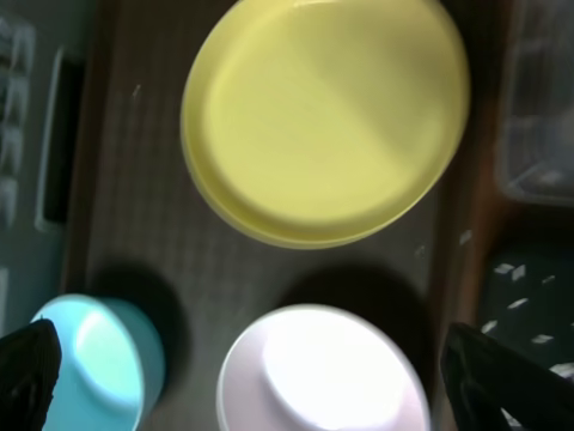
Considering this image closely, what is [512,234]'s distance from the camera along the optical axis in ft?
0.798

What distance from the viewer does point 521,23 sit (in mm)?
242

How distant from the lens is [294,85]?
27.7 centimetres

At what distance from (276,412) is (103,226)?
0.669 feet

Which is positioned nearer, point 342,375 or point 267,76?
point 342,375

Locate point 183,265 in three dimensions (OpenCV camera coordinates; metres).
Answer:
(-0.082, 0.039, 0.300)

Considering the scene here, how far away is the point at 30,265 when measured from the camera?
11.73 inches

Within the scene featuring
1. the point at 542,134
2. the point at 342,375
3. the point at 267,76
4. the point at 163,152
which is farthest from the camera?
the point at 163,152

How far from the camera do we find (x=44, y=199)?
0.304m

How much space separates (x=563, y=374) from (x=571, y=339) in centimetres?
2.0

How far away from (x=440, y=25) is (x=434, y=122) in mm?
56

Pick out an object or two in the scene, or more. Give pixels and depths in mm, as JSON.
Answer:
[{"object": "plate", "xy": [327, 114], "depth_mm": 271}]

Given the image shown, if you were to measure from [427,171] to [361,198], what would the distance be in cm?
4.3

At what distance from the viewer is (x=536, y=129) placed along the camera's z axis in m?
0.240

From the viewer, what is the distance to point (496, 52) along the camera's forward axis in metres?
0.246

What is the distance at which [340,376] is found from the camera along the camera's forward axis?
263 millimetres

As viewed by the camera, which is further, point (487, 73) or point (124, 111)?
point (124, 111)

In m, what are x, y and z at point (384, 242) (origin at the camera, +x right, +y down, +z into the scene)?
(0.063, 0.018, 0.261)
